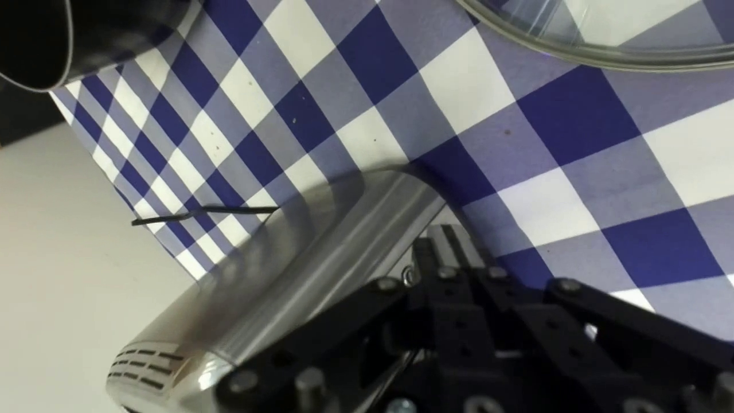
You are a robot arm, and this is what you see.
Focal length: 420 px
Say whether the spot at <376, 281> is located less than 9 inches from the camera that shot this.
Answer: Yes.
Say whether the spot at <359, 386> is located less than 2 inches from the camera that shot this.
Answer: No.
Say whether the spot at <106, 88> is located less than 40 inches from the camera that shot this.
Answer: Yes.
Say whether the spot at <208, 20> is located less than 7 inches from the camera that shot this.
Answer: No.
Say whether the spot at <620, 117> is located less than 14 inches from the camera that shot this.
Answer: Yes.
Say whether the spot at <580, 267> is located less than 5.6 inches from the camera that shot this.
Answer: No.
